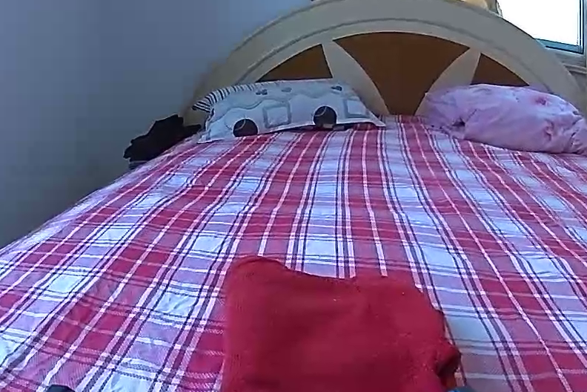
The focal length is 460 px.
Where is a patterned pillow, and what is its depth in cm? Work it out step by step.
Pixel: (287, 108)
Edges: (205, 115), (362, 100)
Size in the image = sqrt((362 - 205)^2 + (115 - 100)^2) = 158 px
True size: about 54.3 cm
Depth = focal length * true size / size in the image = 460 * 54.3 / 158 = 158.1 cm
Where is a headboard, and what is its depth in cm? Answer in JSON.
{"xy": [391, 36], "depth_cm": 166.0}
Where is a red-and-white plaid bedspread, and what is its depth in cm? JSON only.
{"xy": [513, 225], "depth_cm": 72.0}
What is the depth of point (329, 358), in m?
0.359
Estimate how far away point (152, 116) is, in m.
2.082
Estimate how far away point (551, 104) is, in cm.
134.8
